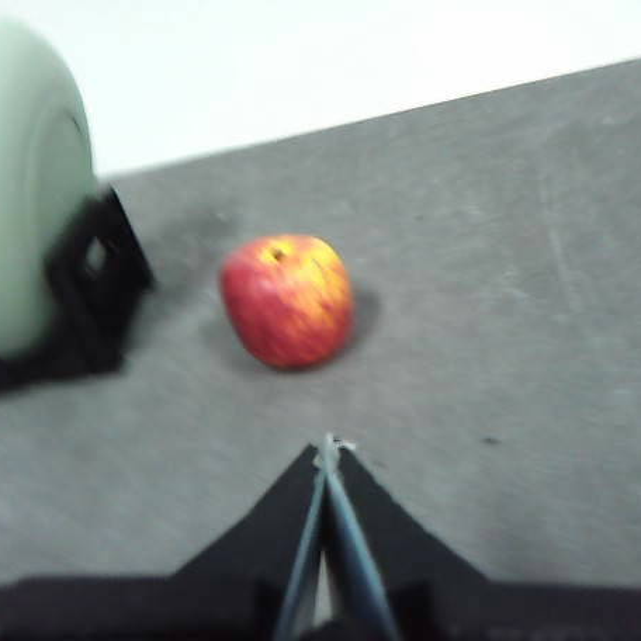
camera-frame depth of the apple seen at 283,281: 333 mm
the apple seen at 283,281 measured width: 68 mm
